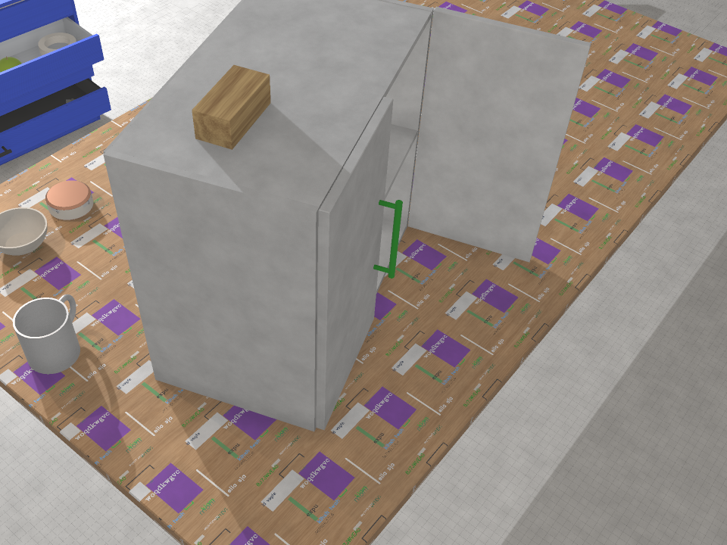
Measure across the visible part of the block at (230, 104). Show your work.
Physical size ≈ 6.6 cm
Edge pixels: (211, 89), (253, 123)
Apparent size = √((253 - 211)² + (123 - 89)²) = 54 px
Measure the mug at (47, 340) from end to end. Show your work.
Physical size ≈ 12.4 cm
Edge pixels: (42, 297), (52, 373)
Apparent size = √((52 - 42)² + (373 - 297)²) = 77 px
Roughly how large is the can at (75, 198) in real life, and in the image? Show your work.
Physical size ≈ 8.2 cm
Edge pixels: (48, 206), (91, 194)
Apparent size = √((91 - 48)² + (206 - 194)²) = 45 px
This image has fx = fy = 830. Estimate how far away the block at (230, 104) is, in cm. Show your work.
Distance from the camera = focal length · physical size / apparent size = 830 · 6.6 / 54 = 101.4 cm
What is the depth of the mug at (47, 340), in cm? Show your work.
Distance from the camera = focal length · physical size / apparent size = 830 · 12.4 / 77 = 133.7 cm
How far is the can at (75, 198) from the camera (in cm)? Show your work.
Distance from the camera = focal length · physical size / apparent size = 830 · 8.2 / 45 = 151.2 cm
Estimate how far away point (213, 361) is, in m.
1.260
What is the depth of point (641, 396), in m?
2.147
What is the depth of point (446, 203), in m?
1.554
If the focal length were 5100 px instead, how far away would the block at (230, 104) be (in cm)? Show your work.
Distance from the camera = focal length · physical size / apparent size = 5100 · 6.6 / 54 = 623.3 cm
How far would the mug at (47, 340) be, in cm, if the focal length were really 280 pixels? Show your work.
Distance from the camera = focal length · physical size / apparent size = 280 · 12.4 / 77 = 45.1 cm
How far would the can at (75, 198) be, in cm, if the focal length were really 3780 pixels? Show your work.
Distance from the camera = focal length · physical size / apparent size = 3780 · 8.2 / 45 = 688.8 cm
